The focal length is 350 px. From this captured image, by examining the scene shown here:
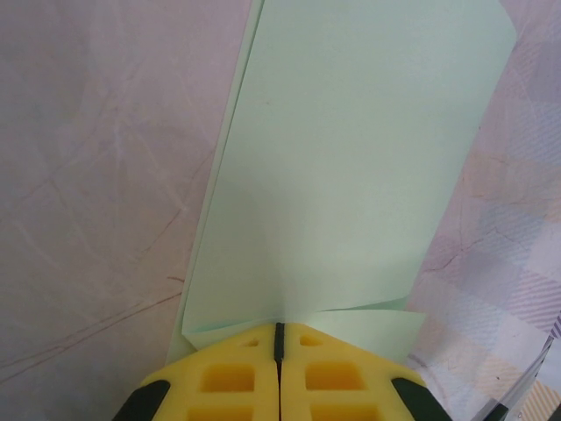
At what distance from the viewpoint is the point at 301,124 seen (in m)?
0.074

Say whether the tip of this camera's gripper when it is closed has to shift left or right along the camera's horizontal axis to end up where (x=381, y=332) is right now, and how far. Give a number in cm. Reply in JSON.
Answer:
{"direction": "right", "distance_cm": 4.1}

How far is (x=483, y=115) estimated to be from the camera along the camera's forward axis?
0.127 m

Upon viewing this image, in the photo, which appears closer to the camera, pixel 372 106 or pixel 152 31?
pixel 152 31

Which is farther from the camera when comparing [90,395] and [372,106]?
[372,106]

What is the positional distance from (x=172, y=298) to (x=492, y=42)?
0.126 meters

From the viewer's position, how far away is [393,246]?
0.118 meters

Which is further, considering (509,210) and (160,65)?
(509,210)

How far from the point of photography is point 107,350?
0.064m

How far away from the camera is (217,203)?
68 mm

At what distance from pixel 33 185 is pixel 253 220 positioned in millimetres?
40

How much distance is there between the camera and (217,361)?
6.9cm

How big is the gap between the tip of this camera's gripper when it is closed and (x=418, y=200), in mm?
67

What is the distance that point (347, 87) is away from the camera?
79 millimetres

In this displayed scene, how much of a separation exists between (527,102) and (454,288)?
92 mm

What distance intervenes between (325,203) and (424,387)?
4.6 centimetres

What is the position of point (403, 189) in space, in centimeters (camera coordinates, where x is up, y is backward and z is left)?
(0.7, -10.9, -4.1)

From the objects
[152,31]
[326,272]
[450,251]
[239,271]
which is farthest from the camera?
[450,251]

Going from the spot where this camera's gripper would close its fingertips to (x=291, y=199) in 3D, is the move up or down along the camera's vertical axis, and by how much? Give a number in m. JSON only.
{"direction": "up", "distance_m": 0.038}

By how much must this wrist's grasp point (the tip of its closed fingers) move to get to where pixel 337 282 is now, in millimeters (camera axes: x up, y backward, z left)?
(14, -12, -18)

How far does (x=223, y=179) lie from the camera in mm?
67

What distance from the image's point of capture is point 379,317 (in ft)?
0.427

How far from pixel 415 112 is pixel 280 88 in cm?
5.1

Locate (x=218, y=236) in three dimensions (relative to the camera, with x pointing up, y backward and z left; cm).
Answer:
(-0.5, -7.1, 1.2)

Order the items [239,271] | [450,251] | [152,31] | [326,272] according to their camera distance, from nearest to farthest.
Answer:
[152,31] → [239,271] → [326,272] → [450,251]

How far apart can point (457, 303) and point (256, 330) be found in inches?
5.63

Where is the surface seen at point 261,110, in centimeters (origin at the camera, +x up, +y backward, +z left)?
(2.0, -6.7, 0.3)
